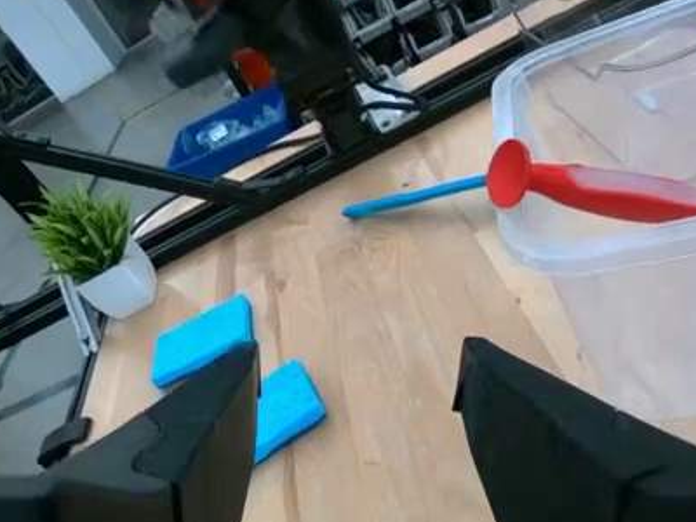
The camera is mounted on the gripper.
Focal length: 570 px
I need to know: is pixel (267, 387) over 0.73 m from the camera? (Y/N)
N
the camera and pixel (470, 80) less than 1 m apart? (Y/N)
Y
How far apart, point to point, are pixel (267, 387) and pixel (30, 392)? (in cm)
232.2 cm
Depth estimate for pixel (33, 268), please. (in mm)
2994 mm
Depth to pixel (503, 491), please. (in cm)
8.8 cm
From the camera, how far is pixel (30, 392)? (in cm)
229.8 cm
